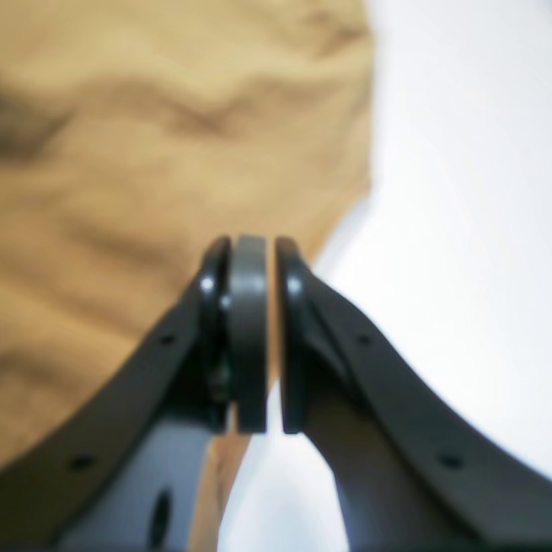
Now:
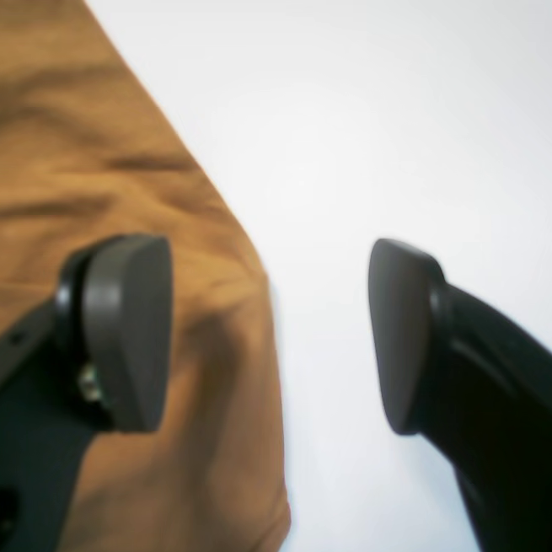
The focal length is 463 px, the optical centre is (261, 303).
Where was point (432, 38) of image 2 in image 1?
[448, 141]
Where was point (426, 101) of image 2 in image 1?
[443, 178]
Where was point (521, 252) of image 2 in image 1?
[507, 307]
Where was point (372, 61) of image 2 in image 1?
[410, 141]
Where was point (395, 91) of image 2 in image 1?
[423, 164]
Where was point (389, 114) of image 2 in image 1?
[418, 177]
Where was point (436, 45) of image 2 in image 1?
[450, 146]
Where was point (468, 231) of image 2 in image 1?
[469, 276]
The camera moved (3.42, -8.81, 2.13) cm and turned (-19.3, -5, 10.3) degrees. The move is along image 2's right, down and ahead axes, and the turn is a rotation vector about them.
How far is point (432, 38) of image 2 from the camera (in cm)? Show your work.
Same point in image 1: (448, 141)
Lens distortion: small
Corrected for the turn = (448, 141) rotated by (19.3, 5, -10.3) degrees = (489, -127)
Shift in y = -127 - 38 = -165 px
Pixels from centre = -127 - 303 = -430 px
Depth = (focal length * move down - pixels from centre * move ahead) / shift = (463 * (-8.81) - (-430) * 2.13) / (-165) = (-4079.03 - (-915.9)) / (-165) = -3163.13 / (-165) = 19.2 cm
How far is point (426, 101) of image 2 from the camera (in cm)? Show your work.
Same point in image 1: (443, 178)
Lens distortion: small
Corrected for the turn = (443, 178) rotated by (19.3, 5, -10.3) degrees = (484, -69)
Shift in y = -69 - 101 = -170 px
Pixels from centre = -69 - 303 = -372 px
Depth = (focal length * move down - pixels from centre * move ahead) / shift = (463 * (-8.81) - (-372) * 2.13) / (-170) = (-4079.03 - (-792.36)) / (-170) = -3286.67 / (-170) = 19.3 cm
